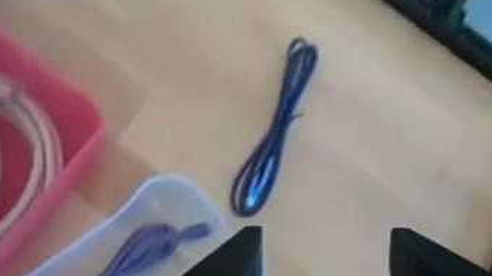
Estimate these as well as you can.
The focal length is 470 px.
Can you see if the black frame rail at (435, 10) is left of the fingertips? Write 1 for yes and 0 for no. 0
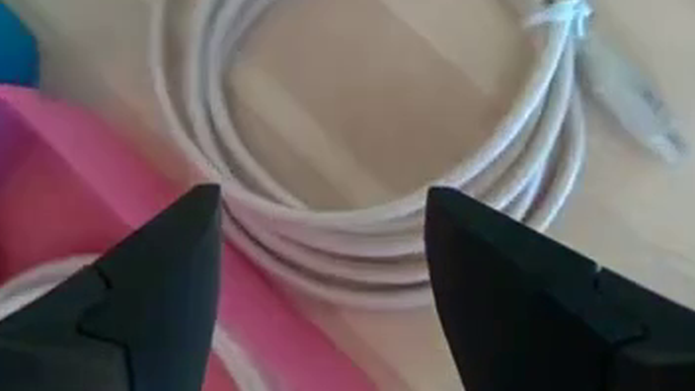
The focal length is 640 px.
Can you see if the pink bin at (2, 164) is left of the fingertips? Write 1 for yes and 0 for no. 1
